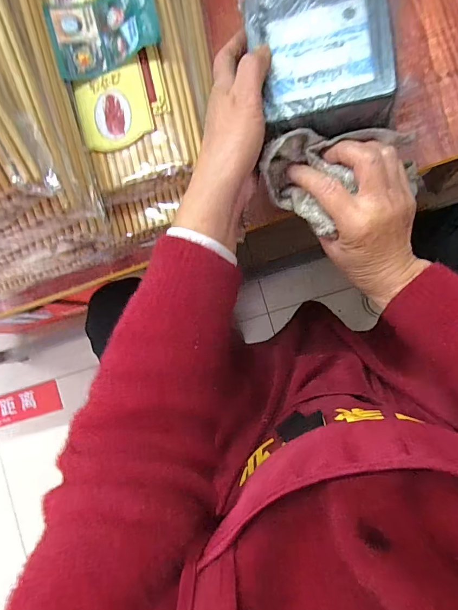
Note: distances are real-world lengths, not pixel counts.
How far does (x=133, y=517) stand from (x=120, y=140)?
300 millimetres

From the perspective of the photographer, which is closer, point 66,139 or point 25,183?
point 25,183

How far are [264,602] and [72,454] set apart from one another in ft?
0.519

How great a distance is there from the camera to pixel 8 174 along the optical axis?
256 mm

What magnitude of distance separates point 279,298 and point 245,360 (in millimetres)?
337

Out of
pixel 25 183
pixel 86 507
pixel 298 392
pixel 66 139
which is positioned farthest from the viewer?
pixel 298 392

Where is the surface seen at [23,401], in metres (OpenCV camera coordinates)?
(-0.538, 0.254, 0.988)

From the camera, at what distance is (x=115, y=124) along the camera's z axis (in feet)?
1.119

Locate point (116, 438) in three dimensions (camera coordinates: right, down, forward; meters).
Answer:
(-0.072, 0.086, 0.241)

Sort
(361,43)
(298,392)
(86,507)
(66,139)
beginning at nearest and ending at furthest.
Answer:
(86,507)
(361,43)
(66,139)
(298,392)

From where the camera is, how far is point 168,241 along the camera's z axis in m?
0.281

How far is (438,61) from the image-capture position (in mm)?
383

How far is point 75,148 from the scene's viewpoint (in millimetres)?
330

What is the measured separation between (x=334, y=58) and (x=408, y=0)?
191 millimetres

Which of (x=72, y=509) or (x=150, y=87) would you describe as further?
(x=150, y=87)

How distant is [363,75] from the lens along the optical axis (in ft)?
0.922

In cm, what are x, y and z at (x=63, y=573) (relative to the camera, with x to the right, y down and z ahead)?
(-8.4, 13.7, 18.8)

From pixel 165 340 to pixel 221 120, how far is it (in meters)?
0.166

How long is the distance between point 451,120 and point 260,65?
0.731ft

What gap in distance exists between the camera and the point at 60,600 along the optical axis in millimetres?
177

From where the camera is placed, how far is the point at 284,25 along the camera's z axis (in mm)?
296

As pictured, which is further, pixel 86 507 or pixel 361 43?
pixel 361 43

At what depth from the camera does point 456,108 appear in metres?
0.376
